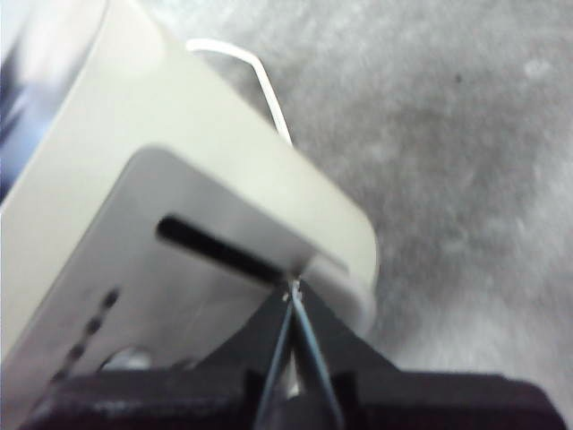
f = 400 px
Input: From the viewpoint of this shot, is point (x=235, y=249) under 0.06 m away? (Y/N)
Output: N.
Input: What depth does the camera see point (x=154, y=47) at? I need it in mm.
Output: Point (x=154, y=47) sits about 100 mm away.
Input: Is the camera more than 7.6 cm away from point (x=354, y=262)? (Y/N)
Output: Y.
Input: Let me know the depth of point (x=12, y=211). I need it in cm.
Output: Its depth is about 8.1 cm.
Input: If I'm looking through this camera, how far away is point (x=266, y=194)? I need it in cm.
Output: Roughly 12.8 cm from the viewpoint.
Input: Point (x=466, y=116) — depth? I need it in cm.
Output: Roughly 22.5 cm from the viewpoint.
